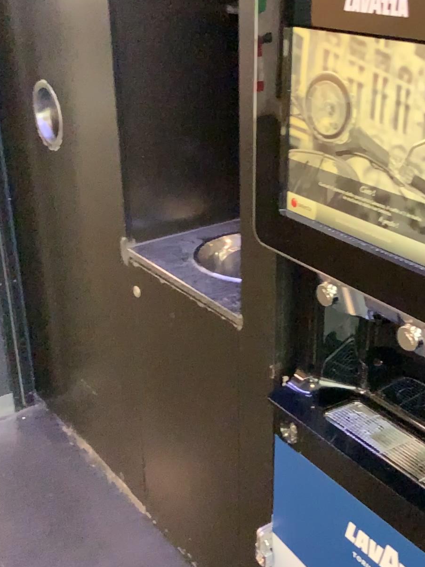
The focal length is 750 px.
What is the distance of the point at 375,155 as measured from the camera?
1009 millimetres

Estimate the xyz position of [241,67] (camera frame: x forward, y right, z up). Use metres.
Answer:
(1.41, 0.05, 0.41)

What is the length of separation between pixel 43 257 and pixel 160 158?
0.74m

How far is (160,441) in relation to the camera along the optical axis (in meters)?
2.04

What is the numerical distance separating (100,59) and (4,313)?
3.60ft

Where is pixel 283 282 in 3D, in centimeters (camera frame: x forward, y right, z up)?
(146, 14, 0)

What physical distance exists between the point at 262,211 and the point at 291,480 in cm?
55

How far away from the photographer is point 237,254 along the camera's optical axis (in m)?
1.63

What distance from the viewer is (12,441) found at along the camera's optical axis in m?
2.58

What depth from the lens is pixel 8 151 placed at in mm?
2410

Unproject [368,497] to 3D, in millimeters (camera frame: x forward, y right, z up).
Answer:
(1259, 263, -361)

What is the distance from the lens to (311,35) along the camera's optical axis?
1.06 metres

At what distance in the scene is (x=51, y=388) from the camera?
2717 millimetres

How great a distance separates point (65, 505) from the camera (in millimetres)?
2276

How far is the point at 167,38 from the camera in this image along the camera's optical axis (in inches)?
69.7

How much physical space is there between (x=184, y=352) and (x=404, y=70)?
3.33ft
